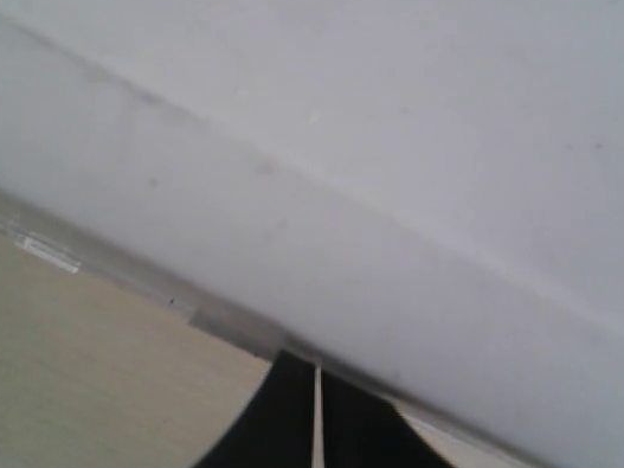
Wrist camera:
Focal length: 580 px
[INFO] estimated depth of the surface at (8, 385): 27.0 cm
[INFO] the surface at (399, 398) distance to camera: 8.1 cm
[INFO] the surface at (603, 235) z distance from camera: 8.6 cm
